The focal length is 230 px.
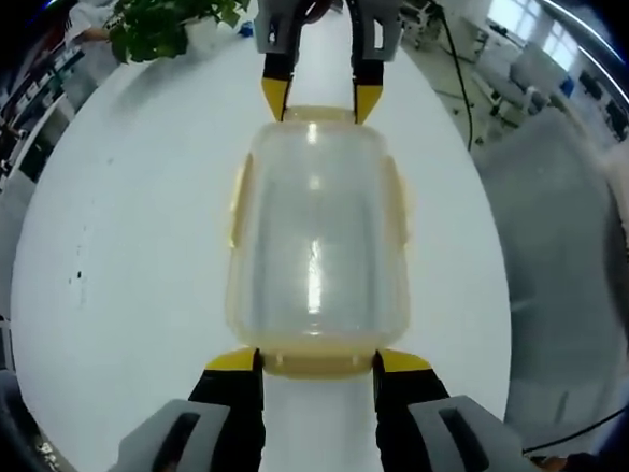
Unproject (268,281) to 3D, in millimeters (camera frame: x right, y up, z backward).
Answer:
(-38, -37, -181)

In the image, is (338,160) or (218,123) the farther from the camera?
(218,123)

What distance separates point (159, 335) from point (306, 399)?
159mm

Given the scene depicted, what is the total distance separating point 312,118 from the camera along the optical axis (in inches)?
6.86

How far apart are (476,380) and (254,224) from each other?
0.29 meters

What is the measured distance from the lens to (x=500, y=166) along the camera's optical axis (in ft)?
0.79

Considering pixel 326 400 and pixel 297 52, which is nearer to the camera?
pixel 297 52

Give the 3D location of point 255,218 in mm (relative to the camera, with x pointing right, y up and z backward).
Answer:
(-54, 16, -203)

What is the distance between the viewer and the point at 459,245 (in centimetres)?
21.8

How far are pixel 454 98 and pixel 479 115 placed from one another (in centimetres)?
30.2

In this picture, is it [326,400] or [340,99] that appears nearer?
[326,400]

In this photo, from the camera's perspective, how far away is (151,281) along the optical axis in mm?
198

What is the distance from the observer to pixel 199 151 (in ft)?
0.86

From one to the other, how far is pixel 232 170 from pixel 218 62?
35.7 centimetres

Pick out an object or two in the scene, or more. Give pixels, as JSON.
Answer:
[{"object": "clear container", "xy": [316, 238]}]

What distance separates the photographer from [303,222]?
20.1 centimetres

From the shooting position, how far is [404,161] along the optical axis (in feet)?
0.84

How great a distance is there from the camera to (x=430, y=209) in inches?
9.20
